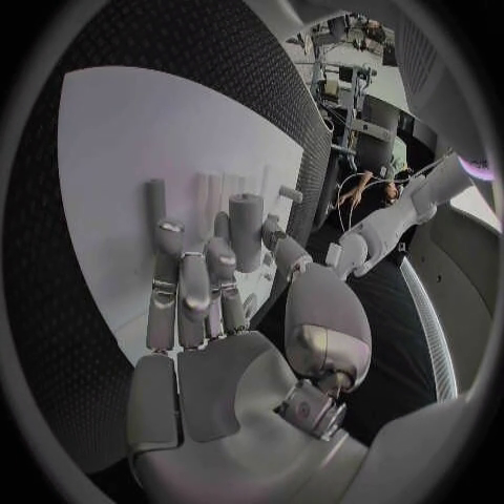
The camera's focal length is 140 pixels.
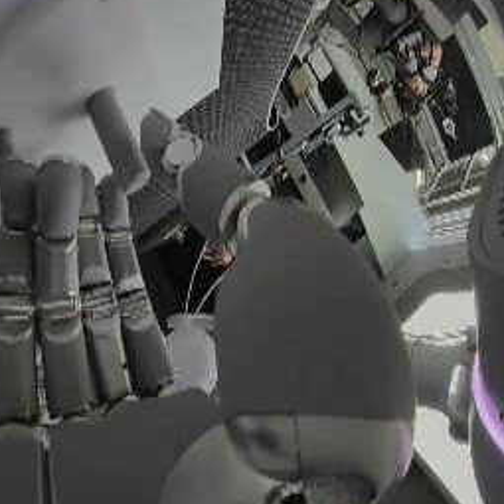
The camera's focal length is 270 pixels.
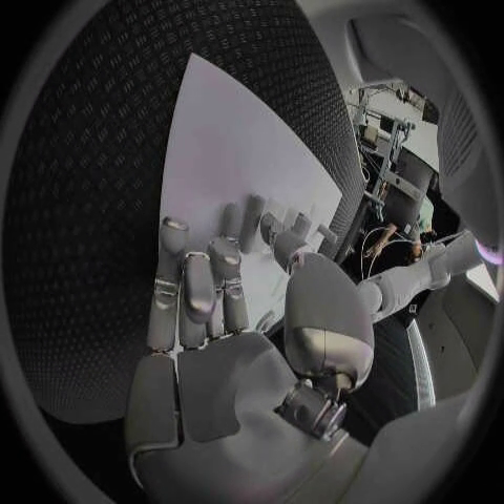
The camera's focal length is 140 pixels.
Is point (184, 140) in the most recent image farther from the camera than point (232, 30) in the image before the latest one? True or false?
false

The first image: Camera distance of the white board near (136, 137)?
approx. 67 mm

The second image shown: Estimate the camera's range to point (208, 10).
approx. 119 mm

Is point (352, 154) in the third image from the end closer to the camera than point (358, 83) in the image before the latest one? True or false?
true

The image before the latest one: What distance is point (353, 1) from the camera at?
approx. 1839 mm

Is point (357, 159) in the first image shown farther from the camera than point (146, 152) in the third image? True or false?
true

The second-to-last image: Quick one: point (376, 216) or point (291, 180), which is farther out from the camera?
point (376, 216)

